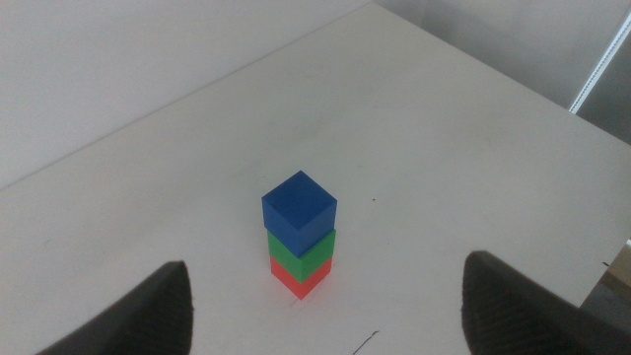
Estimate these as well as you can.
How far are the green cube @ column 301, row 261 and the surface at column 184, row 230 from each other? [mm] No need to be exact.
220 mm

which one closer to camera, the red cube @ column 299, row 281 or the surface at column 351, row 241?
The red cube @ column 299, row 281

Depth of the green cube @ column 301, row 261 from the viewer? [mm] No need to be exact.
431 mm

